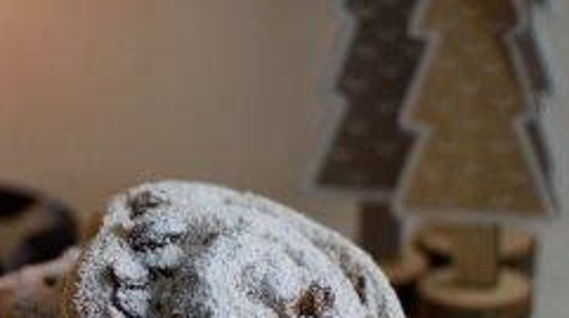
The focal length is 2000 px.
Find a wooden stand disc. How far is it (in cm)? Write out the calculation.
Position in the image: (473, 307)
Opposite edges: (416, 305), (530, 307)
Span in the image = √((530 − 416)² + (307 − 305)²) = 114 px
True span ≈ 4.1 cm
Depth = focal length × true span ÷ span in the image = 2000 × 4.1 ÷ 114 = 71.9 cm
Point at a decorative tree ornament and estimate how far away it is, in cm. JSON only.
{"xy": [475, 128], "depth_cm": 72.1}
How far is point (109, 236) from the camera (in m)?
0.62
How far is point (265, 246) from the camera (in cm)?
62.7
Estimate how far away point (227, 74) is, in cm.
84.1
